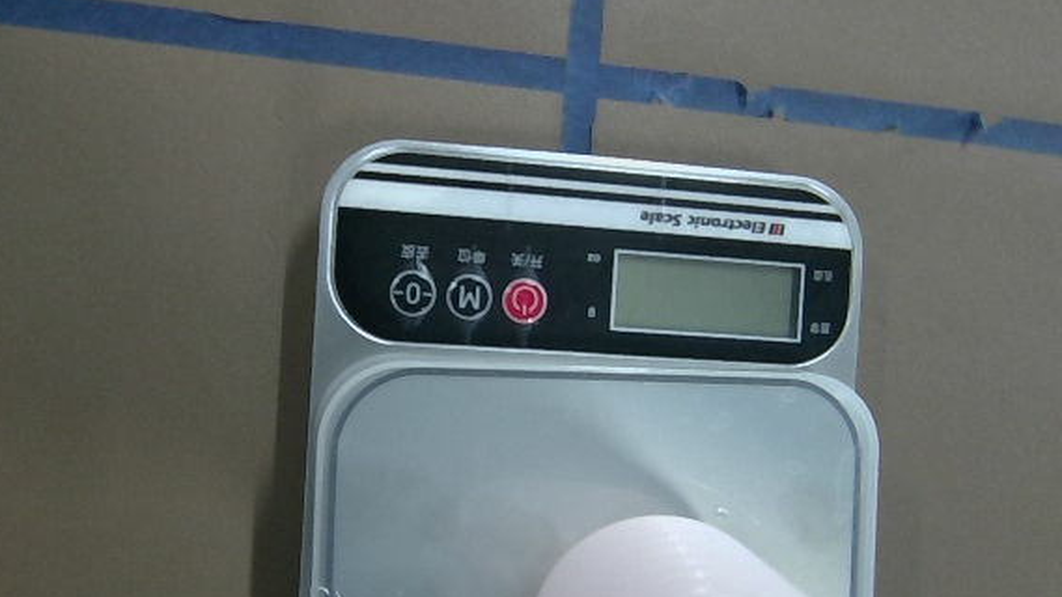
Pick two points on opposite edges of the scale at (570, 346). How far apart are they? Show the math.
Real size ≈ 14.6 cm
Edges: (309, 460), (873, 492)
Apparent size = √((873 − 309)² + (492 − 460)²) = 565 px
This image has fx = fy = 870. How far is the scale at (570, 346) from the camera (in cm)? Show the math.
Depth = focal length × real size ÷ apparent size = 870 × 14.6 ÷ 565 = 22.5 cm
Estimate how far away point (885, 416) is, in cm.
26.4
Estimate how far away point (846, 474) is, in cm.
22.5
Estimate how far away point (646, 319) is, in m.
0.229
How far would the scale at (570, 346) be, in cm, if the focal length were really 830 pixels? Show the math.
Depth = focal length × real size ÷ apparent size = 830 × 14.6 ÷ 565 = 21.4 cm
